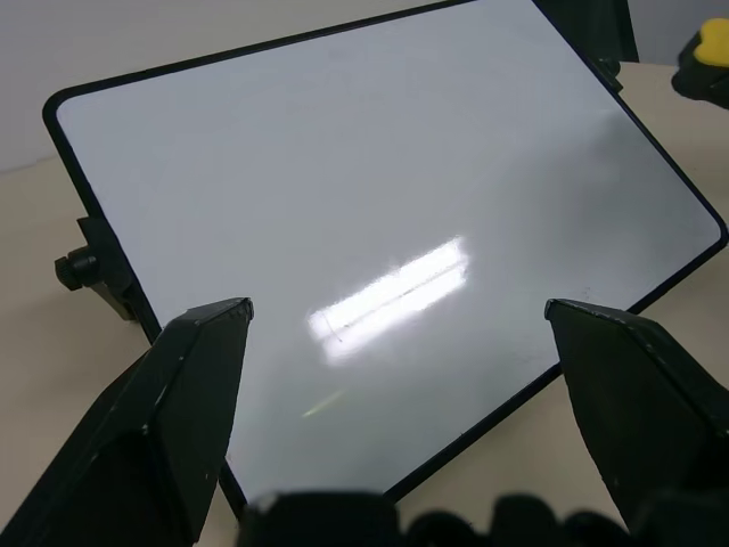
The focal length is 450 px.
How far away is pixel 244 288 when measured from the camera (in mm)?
166

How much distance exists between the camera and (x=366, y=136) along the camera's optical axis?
20.7cm

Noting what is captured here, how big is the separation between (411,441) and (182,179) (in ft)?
0.438

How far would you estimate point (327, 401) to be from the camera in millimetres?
158

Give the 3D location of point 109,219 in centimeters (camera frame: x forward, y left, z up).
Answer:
(16.6, 9.6, 2.3)

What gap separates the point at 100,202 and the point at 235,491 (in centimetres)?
11.6

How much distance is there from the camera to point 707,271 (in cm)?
23.8

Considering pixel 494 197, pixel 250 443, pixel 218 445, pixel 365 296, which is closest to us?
pixel 218 445

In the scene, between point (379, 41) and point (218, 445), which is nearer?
point (218, 445)

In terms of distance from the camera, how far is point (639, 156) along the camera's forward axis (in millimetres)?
248

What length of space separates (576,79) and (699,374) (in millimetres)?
248

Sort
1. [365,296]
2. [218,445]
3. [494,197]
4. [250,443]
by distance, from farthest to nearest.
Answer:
[494,197]
[365,296]
[250,443]
[218,445]

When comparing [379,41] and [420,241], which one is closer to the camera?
[420,241]

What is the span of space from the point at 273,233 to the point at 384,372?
6.9 centimetres

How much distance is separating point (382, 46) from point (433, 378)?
0.173m

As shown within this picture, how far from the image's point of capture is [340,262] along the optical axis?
0.179 m

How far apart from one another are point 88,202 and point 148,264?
0.035 metres

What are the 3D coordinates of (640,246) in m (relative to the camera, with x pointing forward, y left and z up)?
(0.222, -0.136, 0.016)

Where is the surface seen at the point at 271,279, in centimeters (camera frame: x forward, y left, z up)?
(17.0, 3.6, 0.0)

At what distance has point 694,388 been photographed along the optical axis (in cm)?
6.4

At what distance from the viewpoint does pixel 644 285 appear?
212 mm

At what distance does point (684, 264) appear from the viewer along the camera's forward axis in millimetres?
225

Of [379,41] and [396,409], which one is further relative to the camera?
[379,41]
